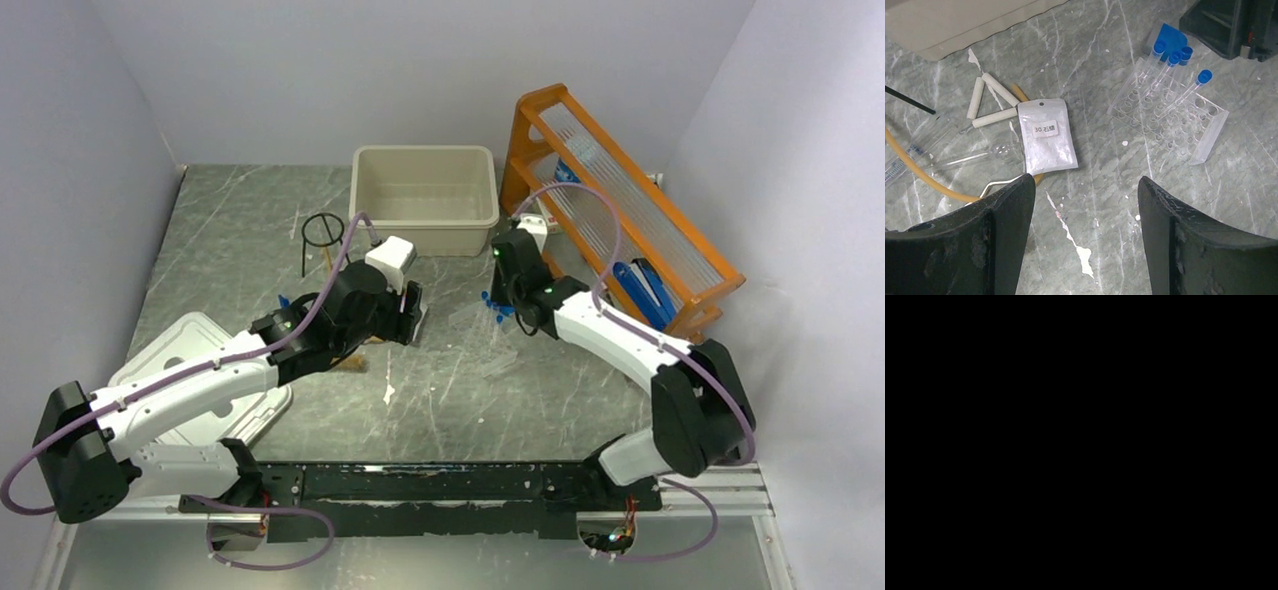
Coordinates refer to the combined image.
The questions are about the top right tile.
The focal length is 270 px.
1. What's the camera depth reading for the white triangle at (990,101) (cm)?
34.5
2. Is point (890,14) farther from the camera than point (1083,180)? (Y/N)
N
3. distance camera the white packet at (1048,136)
In cm, please.
32.1
4. How far away from the viewer does point (1052,248) sit (cm)?
31.7
5. Depth of point (1155,222) from the viewer (cm)?
10.2
